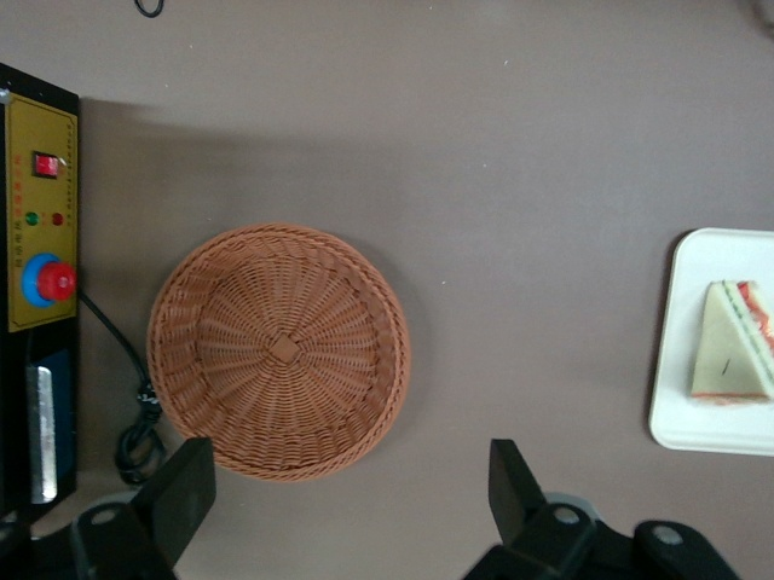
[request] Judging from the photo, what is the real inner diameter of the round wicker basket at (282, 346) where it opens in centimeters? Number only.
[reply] 27.4
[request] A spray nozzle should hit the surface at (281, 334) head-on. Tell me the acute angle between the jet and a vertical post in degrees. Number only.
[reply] 3
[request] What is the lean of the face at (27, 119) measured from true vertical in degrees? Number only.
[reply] 2
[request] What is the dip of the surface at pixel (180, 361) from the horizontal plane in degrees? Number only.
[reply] 57
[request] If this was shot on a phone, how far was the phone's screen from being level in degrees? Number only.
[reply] 7
